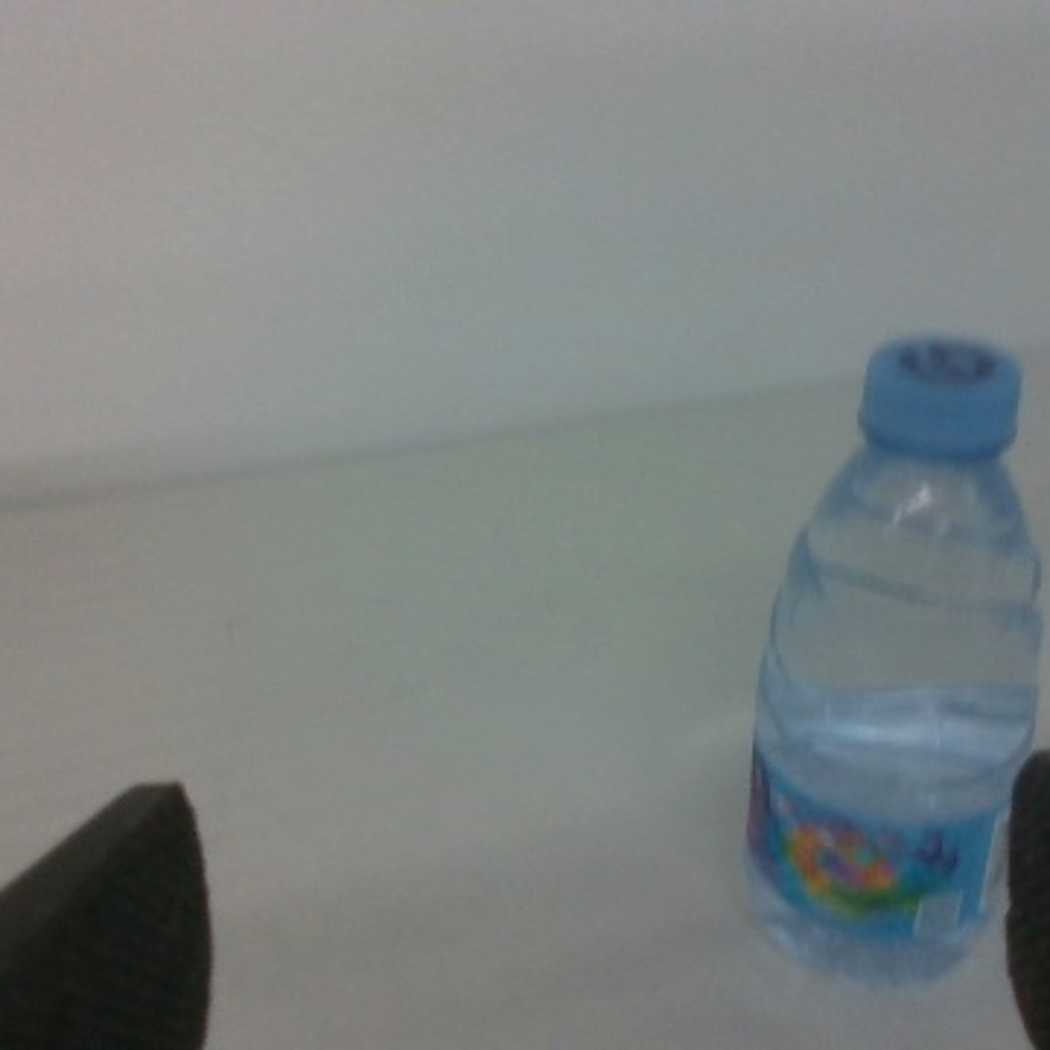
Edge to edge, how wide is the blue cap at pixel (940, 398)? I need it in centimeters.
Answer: About 3.0 centimeters across.
